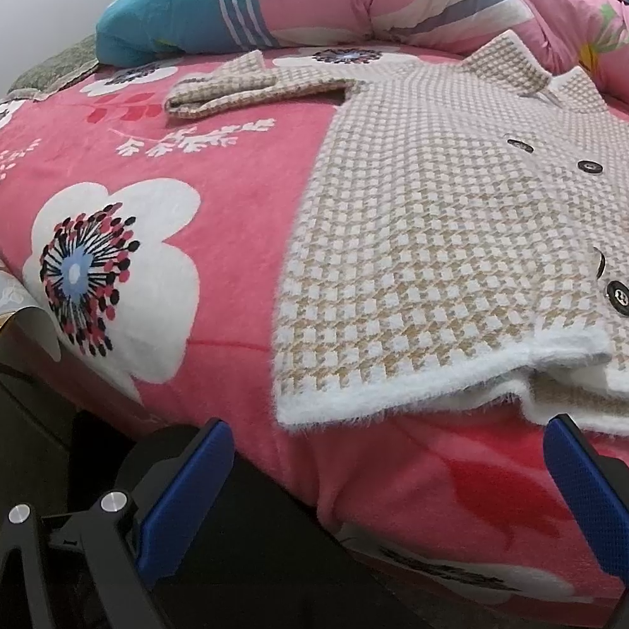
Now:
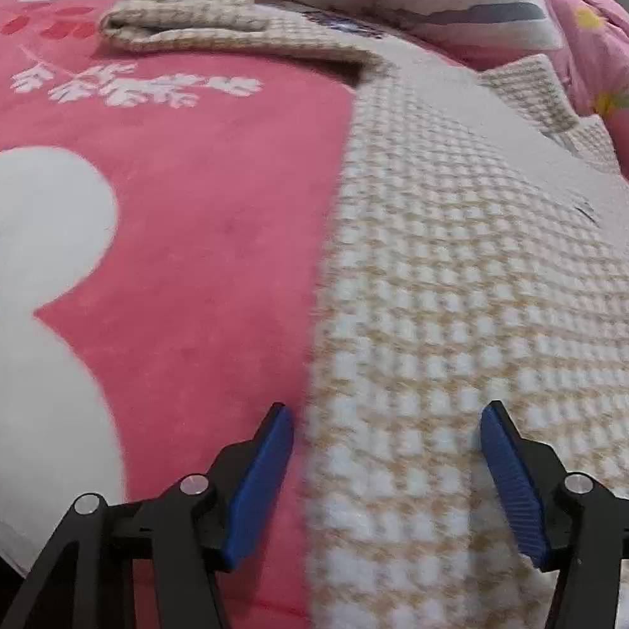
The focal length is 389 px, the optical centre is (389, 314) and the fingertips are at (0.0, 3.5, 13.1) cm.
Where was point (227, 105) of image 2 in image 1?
[254, 138]
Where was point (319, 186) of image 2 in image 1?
[304, 170]
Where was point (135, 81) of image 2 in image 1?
[198, 137]
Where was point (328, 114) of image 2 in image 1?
[315, 128]
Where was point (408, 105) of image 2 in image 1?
[372, 108]
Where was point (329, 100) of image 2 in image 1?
[318, 119]
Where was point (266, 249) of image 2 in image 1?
[272, 202]
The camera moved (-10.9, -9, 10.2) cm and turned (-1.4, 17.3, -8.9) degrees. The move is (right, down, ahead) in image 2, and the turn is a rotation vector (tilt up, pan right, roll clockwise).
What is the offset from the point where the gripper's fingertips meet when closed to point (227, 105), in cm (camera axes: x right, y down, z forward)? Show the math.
In image 1: (254, 138)
Lens distortion: noticeable, but triangulation still works here
Corrected for the turn = (254, 138) rotated by (1.4, -17.3, 8.9) degrees = (137, 64)
Shift in x = 137 - 227 = -90 px
Pixels from centre = 137 - 389 = -252 px
Depth = (focal length * move right - pixels from centre * move ahead) / shift = (389 * (-10.9) - (-252) * 10.2) / (-90) = (-4240.1 - (-2570.4)) / (-90) = -1669.7 / (-90) = 18.6 cm
Right of the camera ~ -9.3 cm
Down from the camera ~ -12.0 cm
Offset = (right, down, depth) - fingertips = (-9.3, -12.0, 18.6) - (0.0, 3.5, 13.1) = (-9.3, -15.5, 5.5) cm
Would the fingertips close on that exact spot? no
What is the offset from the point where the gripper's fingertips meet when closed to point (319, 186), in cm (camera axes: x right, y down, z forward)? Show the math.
In image 1: (304, 170)
Lens distortion: small
Corrected for the turn = (304, 170) rotated by (1.4, -17.3, 8.9) degrees = (195, 119)
Shift in x = 195 - 319 = -124 px
Pixels from centre = 195 - 389 = -194 px
Depth = (focal length * move right - pixels from centre * move ahead) / shift = (389 * (-10.9) - (-194) * 10.2) / (-124) = (-4240.1 - (-1978.8)) / (-124) = -2261.3 / (-124) = 18.2 cm
Right of the camera ~ -3.4 cm
Down from the camera ~ -6.3 cm
Offset = (right, down, depth) - fingertips = (-3.4, -6.3, 18.2) - (0.0, 3.5, 13.1) = (-3.4, -9.8, 5.1) cm
Would the fingertips close on that exact spot? no
